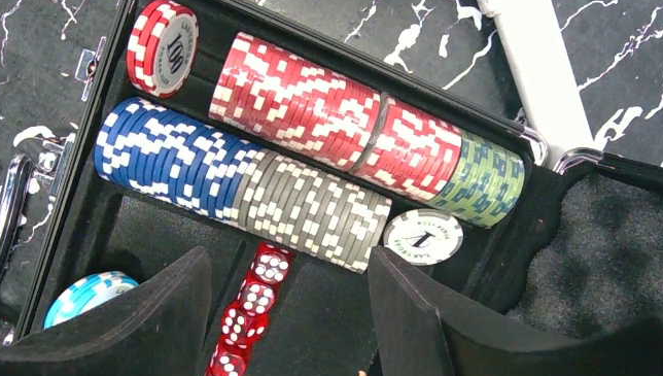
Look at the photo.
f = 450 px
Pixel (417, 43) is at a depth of 9in.
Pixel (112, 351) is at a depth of 3in.
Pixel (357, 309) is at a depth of 10in.
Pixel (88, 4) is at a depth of 8in.
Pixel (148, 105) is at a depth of 7in.
